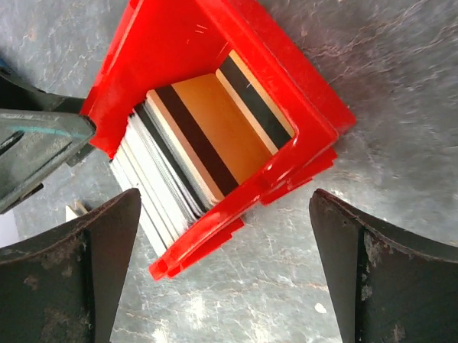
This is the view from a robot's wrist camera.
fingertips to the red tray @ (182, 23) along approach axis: 84 millimetres
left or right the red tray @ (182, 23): left
